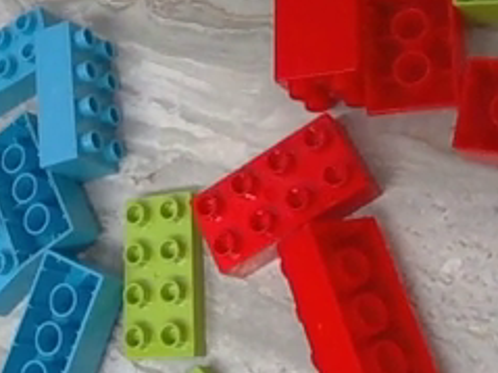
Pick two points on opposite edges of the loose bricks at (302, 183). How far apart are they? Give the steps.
Actual size ≈ 6.5 cm
Edges: (204, 238), (357, 153)
Size in pixels = √((357 − 204)² + (238 − 153)²) = 175 px
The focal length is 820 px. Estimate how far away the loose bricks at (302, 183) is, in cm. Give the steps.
Distance = focal length × actual size ÷ size in pixels = 820 × 6.5 ÷ 175 = 30.5 cm
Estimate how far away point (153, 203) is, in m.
0.333
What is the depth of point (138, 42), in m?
0.372
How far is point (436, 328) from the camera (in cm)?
27.3
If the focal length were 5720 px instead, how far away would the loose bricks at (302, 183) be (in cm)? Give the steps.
Distance = focal length × actual size ÷ size in pixels = 5720 × 6.5 ÷ 175 = 212.5 cm
